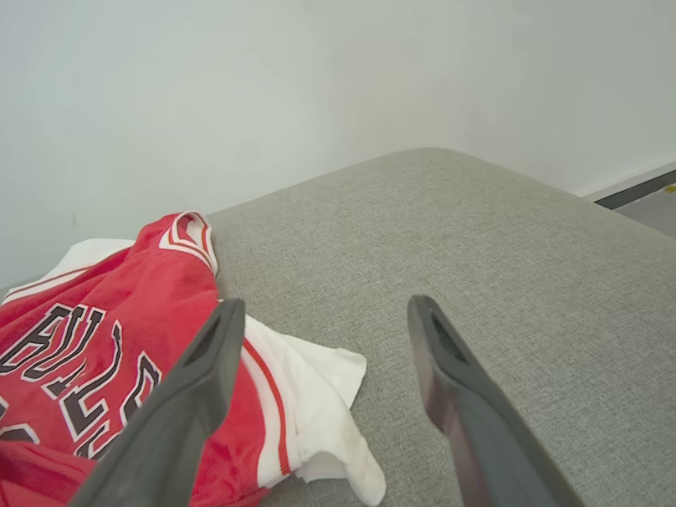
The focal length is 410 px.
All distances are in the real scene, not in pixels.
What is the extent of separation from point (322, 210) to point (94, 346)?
0.219m

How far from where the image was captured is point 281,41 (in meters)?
0.571

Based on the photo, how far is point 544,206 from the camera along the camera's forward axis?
1.077ft

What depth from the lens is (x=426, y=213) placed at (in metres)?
0.345

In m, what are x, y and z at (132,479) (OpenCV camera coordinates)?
(-0.031, 0.034, 0.058)

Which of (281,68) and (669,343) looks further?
(281,68)

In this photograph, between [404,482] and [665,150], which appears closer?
[404,482]

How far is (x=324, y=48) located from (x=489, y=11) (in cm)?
25.6

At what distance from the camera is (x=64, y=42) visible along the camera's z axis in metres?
0.502

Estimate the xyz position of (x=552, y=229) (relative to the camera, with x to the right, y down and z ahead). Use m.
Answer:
(0.155, -0.017, 0.295)

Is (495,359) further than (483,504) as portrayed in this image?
Yes

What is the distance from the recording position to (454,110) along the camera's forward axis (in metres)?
0.680

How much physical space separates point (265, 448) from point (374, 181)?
0.324 meters

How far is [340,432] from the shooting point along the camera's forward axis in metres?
0.155

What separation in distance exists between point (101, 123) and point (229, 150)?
0.535ft

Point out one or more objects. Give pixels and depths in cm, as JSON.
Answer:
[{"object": "jersey", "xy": [79, 358], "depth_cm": 25.3}]

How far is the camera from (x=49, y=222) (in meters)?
0.568

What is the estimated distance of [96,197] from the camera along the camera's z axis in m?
0.574
